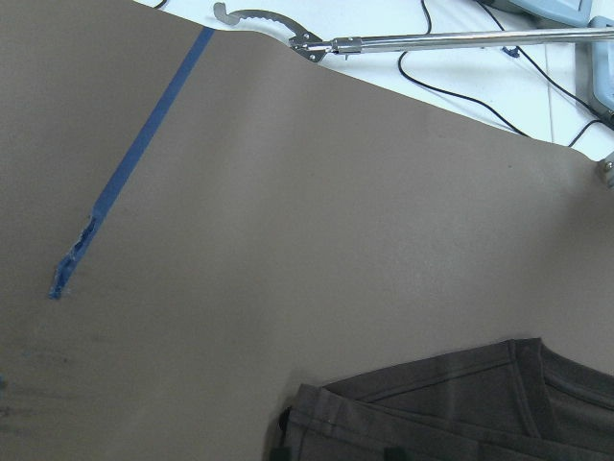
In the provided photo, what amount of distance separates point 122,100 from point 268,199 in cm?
13.1

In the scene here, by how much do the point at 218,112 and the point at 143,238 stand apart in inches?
4.65

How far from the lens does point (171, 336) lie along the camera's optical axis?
0.254 meters

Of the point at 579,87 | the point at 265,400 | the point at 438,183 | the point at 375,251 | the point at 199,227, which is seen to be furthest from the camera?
the point at 579,87

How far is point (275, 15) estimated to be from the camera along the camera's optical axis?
0.555m

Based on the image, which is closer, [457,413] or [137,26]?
[457,413]

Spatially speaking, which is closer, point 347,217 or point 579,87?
point 347,217

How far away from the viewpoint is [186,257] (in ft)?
0.912

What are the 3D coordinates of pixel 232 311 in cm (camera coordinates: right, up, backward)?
(-4.5, -4.7, -26.8)

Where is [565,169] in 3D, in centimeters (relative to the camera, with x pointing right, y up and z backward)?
(22.7, 5.6, -39.2)

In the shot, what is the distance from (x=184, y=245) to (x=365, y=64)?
389 millimetres

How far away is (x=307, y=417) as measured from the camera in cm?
24.7

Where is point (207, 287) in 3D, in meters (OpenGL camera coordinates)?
(-0.061, -0.033, -0.272)

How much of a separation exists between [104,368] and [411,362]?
17.7 cm

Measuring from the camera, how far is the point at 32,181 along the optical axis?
281 millimetres

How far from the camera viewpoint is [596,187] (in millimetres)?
390

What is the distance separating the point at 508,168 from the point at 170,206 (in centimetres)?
27.8

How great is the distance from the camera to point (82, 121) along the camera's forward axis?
31.0 cm

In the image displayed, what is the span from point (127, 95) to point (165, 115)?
1.29 inches

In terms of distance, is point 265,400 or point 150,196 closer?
point 265,400

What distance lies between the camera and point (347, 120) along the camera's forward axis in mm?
366

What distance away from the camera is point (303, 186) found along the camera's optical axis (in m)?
0.324

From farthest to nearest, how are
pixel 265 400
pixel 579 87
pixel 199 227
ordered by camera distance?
pixel 579 87 → pixel 199 227 → pixel 265 400
